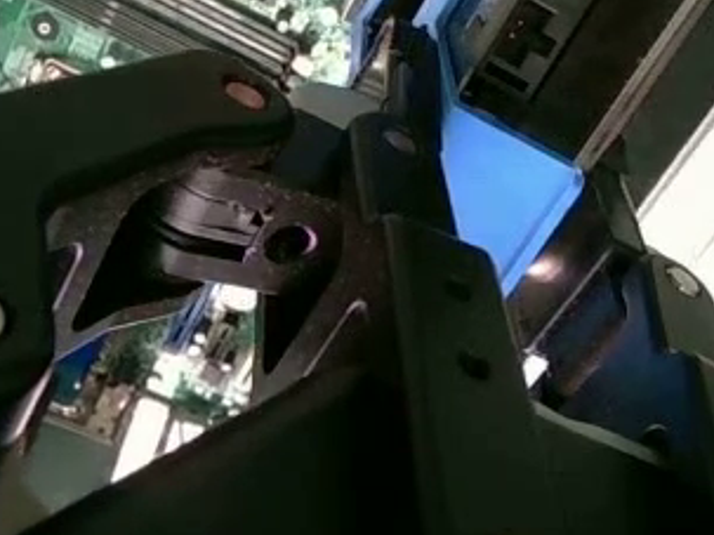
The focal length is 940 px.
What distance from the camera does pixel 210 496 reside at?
2.80 inches

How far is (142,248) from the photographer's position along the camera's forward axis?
0.111 meters

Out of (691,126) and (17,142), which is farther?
(691,126)

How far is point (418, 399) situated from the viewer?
7.8 centimetres

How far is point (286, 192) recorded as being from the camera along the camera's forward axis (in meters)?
0.111

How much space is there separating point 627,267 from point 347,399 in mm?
59

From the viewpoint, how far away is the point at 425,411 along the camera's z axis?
0.077 m

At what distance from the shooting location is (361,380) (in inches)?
3.46

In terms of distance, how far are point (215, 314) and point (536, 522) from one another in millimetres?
419

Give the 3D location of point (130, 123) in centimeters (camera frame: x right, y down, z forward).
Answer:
(-2.3, -1.5, 9.4)

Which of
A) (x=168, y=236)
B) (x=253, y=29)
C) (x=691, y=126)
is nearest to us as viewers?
(x=168, y=236)

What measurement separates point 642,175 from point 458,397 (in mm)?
201

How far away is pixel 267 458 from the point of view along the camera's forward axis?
0.076 m

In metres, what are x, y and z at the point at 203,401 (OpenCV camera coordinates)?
(-0.081, 0.071, 0.517)

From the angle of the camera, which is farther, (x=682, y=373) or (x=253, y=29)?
(x=253, y=29)

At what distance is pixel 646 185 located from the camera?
0.265m

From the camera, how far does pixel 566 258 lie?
0.463 ft

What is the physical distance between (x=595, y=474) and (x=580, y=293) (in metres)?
0.050

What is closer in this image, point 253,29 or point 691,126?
point 691,126

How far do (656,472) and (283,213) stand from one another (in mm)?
51

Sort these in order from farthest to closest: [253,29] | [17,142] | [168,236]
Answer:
[253,29]
[168,236]
[17,142]

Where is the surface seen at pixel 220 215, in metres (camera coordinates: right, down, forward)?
(-0.016, -0.006, 0.111)
